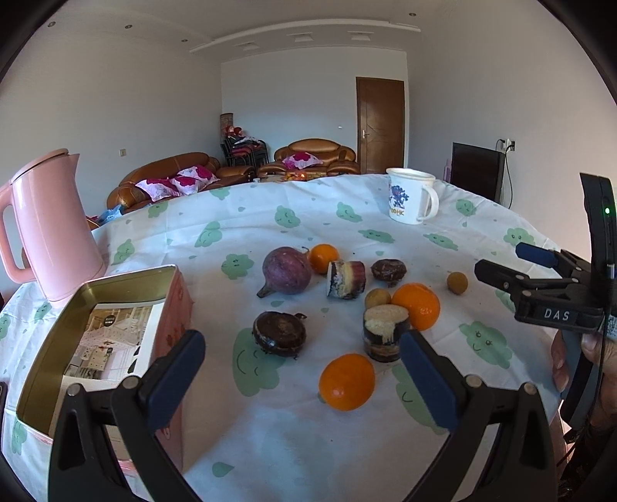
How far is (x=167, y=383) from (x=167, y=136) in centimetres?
367.5

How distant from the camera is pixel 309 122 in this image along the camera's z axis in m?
3.72

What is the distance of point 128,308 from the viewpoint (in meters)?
0.22

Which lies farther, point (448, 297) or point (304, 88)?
point (304, 88)

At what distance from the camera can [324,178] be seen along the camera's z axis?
0.49 metres

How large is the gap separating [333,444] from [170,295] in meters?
0.17

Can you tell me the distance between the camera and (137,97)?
185.8 centimetres

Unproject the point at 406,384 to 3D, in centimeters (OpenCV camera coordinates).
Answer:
(7.8, 8.9, 14.8)

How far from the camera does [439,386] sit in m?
0.07

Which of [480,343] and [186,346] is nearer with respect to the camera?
[186,346]

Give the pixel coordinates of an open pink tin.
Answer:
(96, 340)

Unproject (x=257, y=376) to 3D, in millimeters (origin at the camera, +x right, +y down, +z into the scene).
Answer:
(-34, 85, 163)

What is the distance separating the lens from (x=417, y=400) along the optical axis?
134mm

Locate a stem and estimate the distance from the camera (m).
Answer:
[263, 291], 0.243 m

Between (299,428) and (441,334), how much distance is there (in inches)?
5.90

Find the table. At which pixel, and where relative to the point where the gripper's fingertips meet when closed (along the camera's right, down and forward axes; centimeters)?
(269, 444), offset (-2.0, 7.8, -1.5)

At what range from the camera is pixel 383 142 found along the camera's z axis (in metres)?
3.71

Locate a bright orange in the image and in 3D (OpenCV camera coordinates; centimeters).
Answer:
(345, 381), at (2.6, 7.0, 12.7)

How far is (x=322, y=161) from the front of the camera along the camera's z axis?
133.23 inches

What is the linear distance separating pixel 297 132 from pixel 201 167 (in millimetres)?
1965

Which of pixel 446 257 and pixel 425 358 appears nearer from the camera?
pixel 425 358
